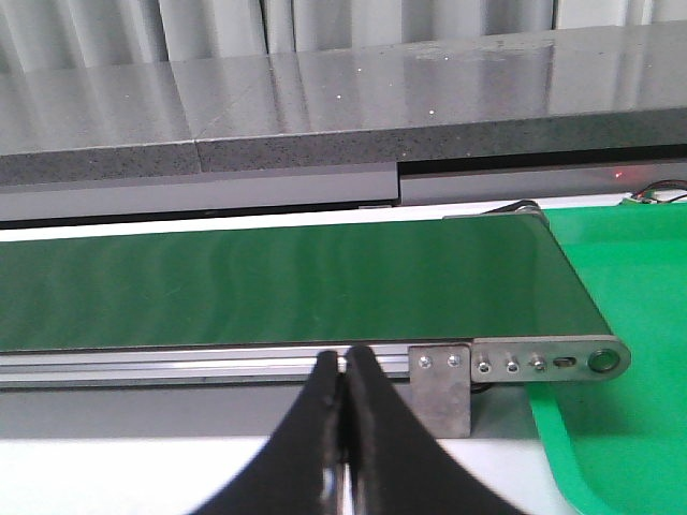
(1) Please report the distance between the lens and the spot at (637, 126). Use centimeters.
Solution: 54.4
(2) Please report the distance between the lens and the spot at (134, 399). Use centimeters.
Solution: 37.2
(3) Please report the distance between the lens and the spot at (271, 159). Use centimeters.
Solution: 58.6
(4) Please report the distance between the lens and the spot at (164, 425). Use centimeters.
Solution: 34.8
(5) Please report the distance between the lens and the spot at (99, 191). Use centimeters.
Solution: 62.6
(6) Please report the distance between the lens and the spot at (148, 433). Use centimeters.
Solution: 34.4
